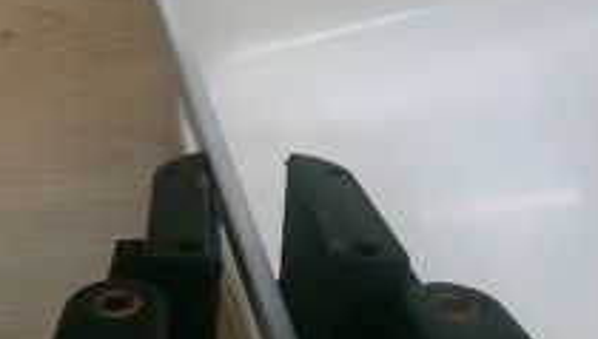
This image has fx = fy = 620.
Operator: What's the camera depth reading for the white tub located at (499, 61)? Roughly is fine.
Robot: 9 inches
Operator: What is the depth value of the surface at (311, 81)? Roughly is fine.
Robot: 8 inches
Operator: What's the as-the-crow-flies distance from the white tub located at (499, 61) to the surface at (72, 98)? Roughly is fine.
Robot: 6 inches
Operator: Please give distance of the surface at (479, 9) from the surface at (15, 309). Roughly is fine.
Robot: 7 inches
